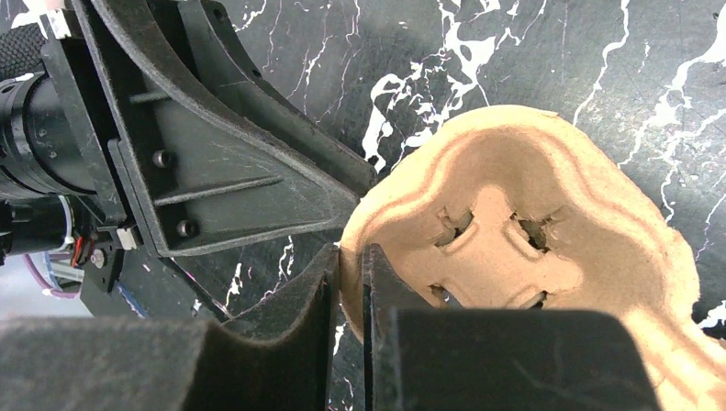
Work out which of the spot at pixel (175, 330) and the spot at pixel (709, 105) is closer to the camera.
spot at pixel (175, 330)
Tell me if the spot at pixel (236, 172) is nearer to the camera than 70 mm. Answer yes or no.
No.
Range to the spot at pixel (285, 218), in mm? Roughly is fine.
163
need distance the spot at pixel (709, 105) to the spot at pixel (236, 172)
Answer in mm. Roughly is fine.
191
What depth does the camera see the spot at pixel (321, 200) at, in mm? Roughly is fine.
158
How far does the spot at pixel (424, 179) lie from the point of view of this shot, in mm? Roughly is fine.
142
